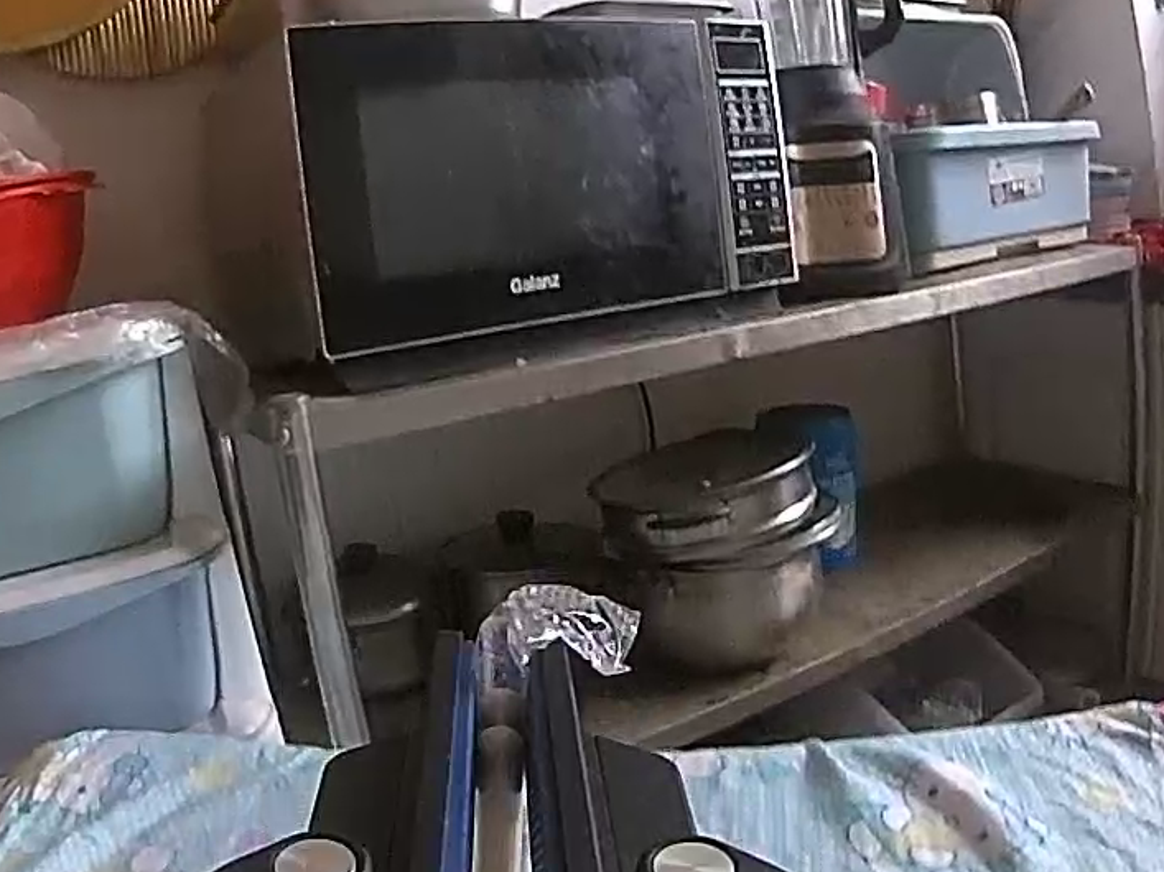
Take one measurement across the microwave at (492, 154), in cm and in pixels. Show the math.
Physical size ≈ 25.5 cm
Edges: (479, 18), (509, 331)
Apparent size = √((509 − 479)² + (331 − 18)²) = 314 px
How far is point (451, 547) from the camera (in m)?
1.12
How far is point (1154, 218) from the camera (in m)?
1.38
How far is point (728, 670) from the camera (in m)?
0.96
